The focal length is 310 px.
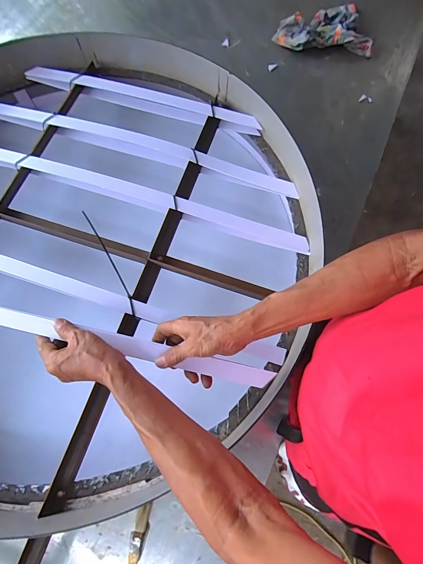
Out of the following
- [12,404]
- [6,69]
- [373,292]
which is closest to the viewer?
[373,292]

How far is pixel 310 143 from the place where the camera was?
79.7 cm

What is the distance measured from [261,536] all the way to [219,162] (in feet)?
1.944

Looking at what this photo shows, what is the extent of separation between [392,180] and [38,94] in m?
1.608

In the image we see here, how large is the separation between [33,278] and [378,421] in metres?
0.545

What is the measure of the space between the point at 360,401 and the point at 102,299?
41.4 cm

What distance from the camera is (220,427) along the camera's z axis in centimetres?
49.8

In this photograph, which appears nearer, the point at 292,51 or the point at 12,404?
the point at 12,404

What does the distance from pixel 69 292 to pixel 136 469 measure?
1.004ft

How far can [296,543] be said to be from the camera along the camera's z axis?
0.239 meters

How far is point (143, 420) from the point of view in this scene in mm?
363

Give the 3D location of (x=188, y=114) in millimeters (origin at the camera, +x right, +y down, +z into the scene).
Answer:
(-51, -368, 680)

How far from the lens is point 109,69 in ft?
2.397

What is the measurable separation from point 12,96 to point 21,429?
74.0 cm

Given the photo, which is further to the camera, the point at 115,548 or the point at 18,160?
the point at 18,160

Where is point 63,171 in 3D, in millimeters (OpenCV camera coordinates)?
(-289, -216, 604)

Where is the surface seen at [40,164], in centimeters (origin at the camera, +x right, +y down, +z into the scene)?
(-33.5, -23.0, 60.8)

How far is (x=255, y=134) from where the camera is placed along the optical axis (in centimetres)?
67.5

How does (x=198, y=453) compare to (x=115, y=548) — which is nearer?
(x=198, y=453)

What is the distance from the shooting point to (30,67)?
696 mm

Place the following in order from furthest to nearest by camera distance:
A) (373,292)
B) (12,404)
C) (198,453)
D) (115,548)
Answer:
(12,404) → (115,548) → (373,292) → (198,453)

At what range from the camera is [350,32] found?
0.866m

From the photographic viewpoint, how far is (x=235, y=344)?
1.383 ft
